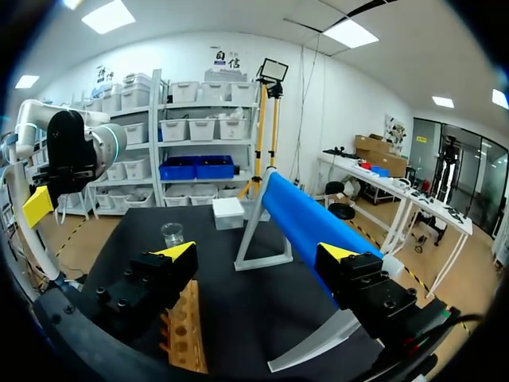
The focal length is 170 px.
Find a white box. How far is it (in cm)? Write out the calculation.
Position in the image: (228, 214)
Opposite edges: (214, 215), (244, 212)
Span in the image = sqrt((244 - 214)**2 + (215 - 212)**2) = 30 px
Physical span ~ 10.6 cm
Distance = focal length * physical span / span in the image = 170 * 10.6 / 30 = 60.1 cm
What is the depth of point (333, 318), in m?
0.11
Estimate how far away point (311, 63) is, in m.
2.15
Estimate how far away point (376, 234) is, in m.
1.76
